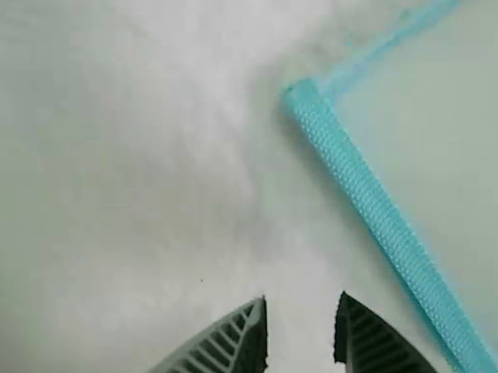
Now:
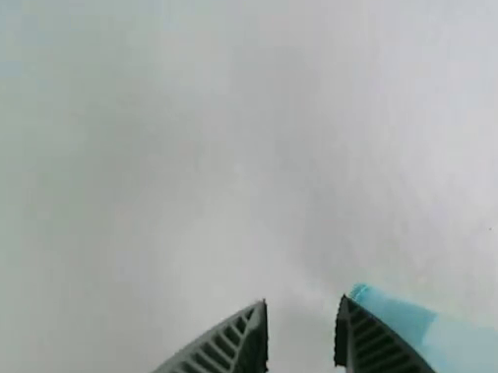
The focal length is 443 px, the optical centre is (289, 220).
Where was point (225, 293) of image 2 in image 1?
[66, 261]
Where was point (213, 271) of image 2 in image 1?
[34, 229]
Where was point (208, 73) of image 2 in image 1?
out of view
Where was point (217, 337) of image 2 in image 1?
on the gripper
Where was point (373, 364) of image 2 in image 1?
on the gripper
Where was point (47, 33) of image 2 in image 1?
out of view
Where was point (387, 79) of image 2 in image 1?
out of view
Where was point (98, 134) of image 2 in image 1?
out of view
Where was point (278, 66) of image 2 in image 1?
out of view
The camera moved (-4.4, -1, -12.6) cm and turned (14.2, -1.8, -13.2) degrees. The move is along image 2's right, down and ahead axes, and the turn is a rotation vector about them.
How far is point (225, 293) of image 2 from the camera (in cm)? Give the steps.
In image 1: (66, 261)
Lens distortion: small
With the camera's turn undone = (66, 261) rotated by (-14.2, 1.8, 13.2) degrees = (58, 321)
Shift in x = 58 - 225 = -167 px
Pixels from centre = 58 - 289 = -231 px
Depth = (focal length * move right - pixels from centre * move ahead) / shift = (443 * (-4.4) - (-231) * (-12.6)) / (-167) = (-1949.2 - 2910.6) / (-167) = -4859.8 / (-167) = 29.1 cm
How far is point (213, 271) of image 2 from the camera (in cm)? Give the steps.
In image 1: (34, 229)
Lens distortion: small
With the camera's turn undone = (34, 229) rotated by (-14.2, 1.8, 13.2) degrees = (39, 281)
Shift in x = 39 - 213 = -174 px
Pixels from centre = 39 - 289 = -250 px
Depth = (focal length * move right - pixels from centre * move ahead) / shift = (443 * (-4.4) - (-250) * (-12.6)) / (-174) = (-1949.2 - 3150) / (-174) = -5099.2 / (-174) = 29.3 cm
